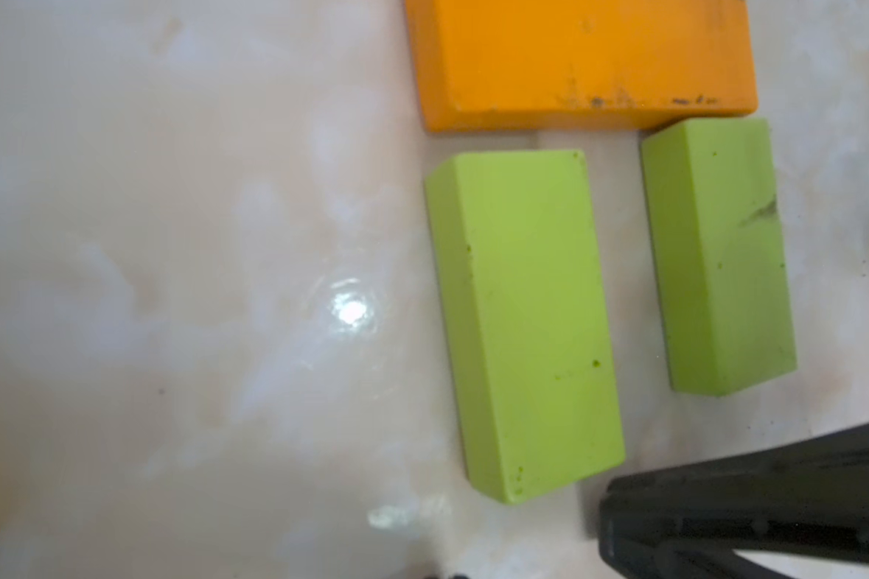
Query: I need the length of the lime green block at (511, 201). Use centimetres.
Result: Roughly 5.9 cm.
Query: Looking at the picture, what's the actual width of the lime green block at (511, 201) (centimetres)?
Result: Roughly 3.2 cm.
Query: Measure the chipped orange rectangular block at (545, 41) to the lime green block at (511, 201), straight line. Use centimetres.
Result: Roughly 3.1 cm.
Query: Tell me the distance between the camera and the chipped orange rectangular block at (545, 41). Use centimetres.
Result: Roughly 9.6 cm.
